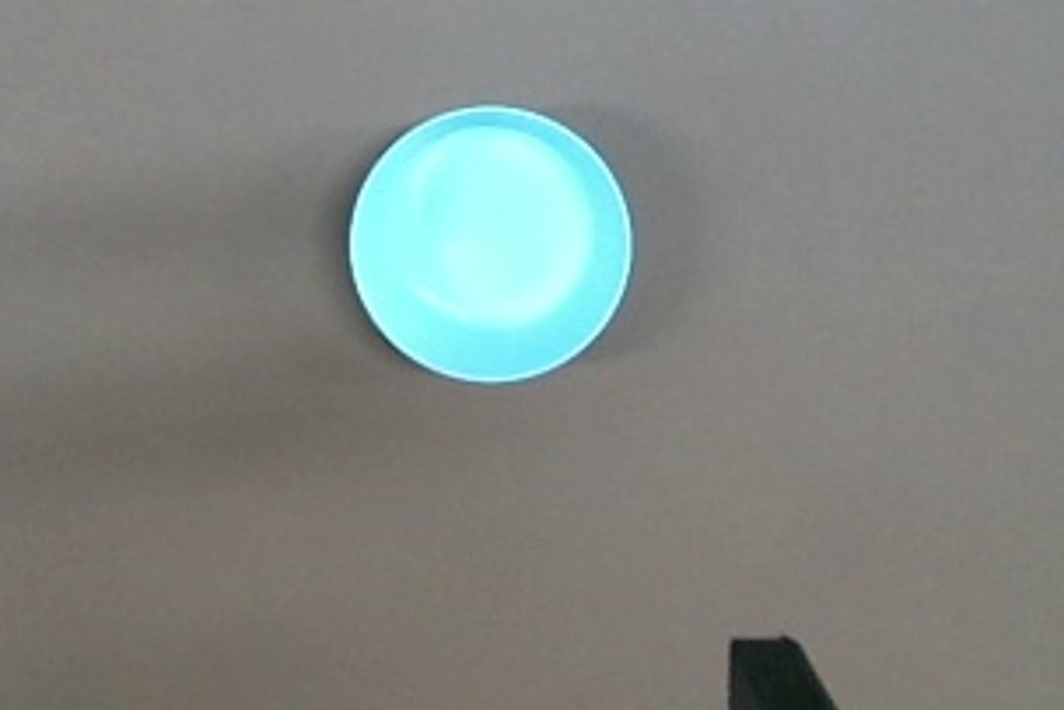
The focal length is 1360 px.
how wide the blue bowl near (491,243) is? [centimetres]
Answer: ~12.6 cm.
